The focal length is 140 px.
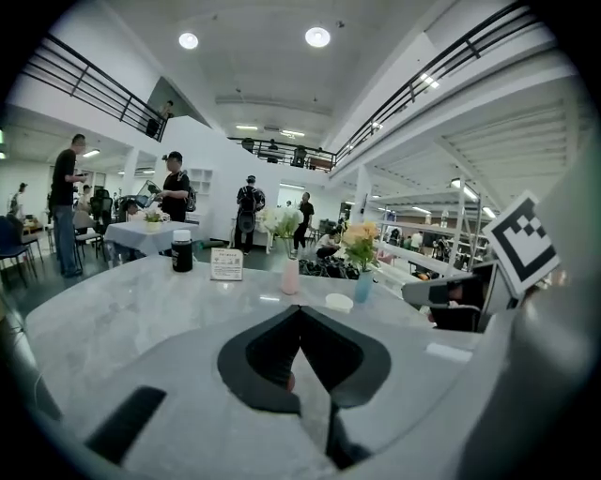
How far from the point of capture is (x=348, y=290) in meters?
0.577

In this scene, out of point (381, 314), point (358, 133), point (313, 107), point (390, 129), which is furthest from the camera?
point (313, 107)

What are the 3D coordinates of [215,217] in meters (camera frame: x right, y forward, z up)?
(-2.147, 3.262, 0.459)

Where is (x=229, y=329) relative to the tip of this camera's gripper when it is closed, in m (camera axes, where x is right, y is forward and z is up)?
(-0.173, 0.166, -0.165)

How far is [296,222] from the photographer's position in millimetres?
453

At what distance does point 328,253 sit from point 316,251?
27.7cm

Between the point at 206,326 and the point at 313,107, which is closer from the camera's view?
the point at 206,326

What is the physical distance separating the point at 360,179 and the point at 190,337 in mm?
3463

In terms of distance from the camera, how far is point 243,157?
3.304 metres

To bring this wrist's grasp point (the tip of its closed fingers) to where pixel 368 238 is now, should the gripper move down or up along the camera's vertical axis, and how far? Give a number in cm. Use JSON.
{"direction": "up", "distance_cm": 4.5}

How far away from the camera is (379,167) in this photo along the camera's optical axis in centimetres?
317.0

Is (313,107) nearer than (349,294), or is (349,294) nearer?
(349,294)

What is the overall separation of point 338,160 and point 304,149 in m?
1.353

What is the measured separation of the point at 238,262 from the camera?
51.9cm

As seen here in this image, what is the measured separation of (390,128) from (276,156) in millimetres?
4063

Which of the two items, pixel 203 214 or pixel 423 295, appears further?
pixel 203 214

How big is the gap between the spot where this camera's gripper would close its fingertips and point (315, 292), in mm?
448

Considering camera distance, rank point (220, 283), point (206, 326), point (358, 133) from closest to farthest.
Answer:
point (206, 326), point (220, 283), point (358, 133)

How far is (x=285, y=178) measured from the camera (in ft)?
15.794

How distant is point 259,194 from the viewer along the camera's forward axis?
3.141 m

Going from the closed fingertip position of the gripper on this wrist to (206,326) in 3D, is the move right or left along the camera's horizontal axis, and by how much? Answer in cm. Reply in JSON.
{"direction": "left", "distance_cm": 22.8}

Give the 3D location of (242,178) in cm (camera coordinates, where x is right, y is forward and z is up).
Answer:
(-148.3, 335.2, 147.9)

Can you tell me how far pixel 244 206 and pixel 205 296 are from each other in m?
2.782

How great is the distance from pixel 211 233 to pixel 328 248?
293.3 cm

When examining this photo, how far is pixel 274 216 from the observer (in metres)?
0.424

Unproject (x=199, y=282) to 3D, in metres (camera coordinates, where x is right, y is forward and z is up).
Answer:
(-0.360, 0.431, -0.167)

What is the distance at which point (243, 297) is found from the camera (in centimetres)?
41.5
